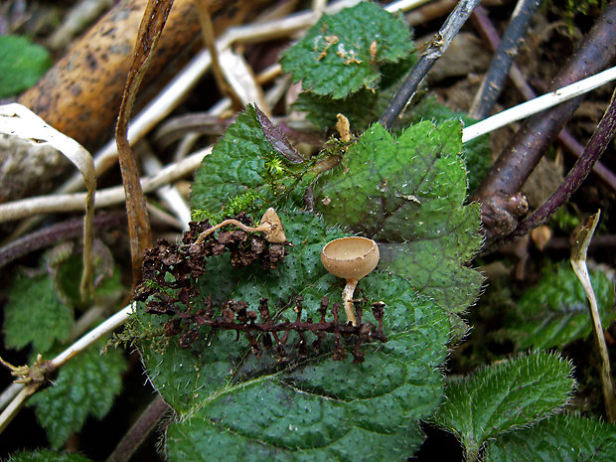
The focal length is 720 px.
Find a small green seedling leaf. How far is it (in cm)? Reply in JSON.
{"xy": [410, 207], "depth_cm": 12.1}
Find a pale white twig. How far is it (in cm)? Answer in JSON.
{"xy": [594, 310], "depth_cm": 12.6}
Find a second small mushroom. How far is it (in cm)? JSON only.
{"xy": [350, 265], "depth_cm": 11.1}
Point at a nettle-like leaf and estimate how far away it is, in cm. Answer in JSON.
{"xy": [310, 383], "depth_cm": 11.2}
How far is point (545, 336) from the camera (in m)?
0.135
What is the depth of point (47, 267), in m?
0.153
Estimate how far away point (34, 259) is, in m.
0.159
